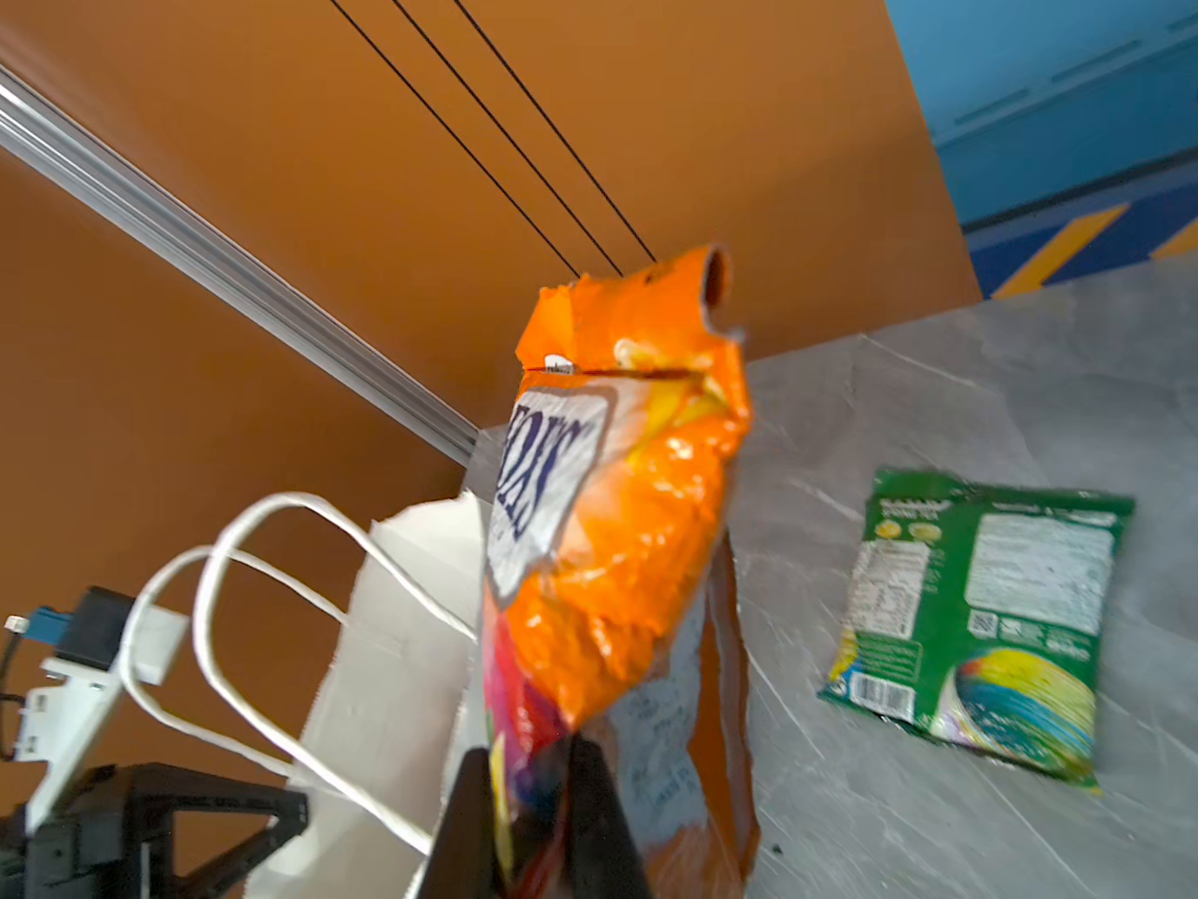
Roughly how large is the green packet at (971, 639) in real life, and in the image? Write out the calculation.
Real size ≈ 15.1 cm
Opposite edges: (957, 743), (993, 486)
Size in the image = √((993 - 957)² + (743 - 486)²) = 260 px
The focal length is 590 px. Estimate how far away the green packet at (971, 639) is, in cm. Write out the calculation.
Distance = focal length × real size / size in the image = 590 × 15.1 / 260 = 34.3 cm
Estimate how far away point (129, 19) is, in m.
0.45
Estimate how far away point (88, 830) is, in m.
0.23
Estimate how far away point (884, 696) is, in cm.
35.3
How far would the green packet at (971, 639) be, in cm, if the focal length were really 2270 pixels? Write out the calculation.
Distance = focal length × real size / size in the image = 2270 × 15.1 / 260 = 131.8 cm
